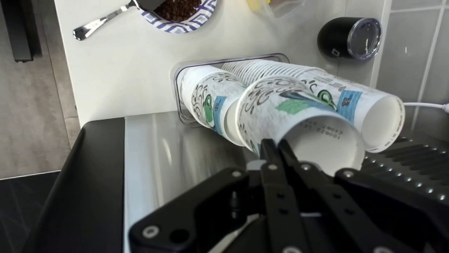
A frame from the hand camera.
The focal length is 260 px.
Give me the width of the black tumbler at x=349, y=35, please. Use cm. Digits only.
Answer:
8.1
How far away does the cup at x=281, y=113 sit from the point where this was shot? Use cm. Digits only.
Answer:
17.3
